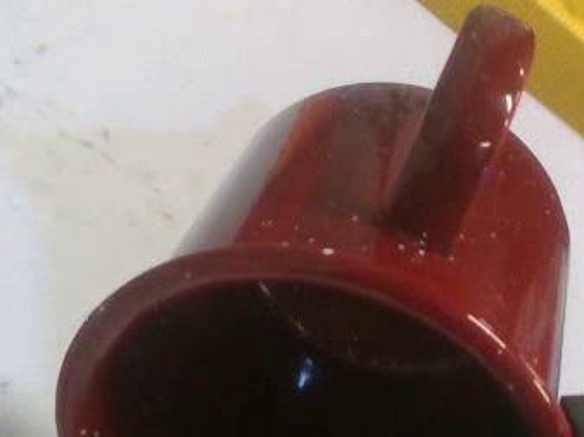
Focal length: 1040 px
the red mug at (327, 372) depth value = 9 inches
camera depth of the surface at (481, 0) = 35 inches
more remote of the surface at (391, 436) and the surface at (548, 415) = the surface at (391, 436)
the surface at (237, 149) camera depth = 19 inches
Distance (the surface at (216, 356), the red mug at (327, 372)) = 1 inch
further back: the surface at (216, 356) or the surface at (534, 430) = the surface at (216, 356)
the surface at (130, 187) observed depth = 18 inches
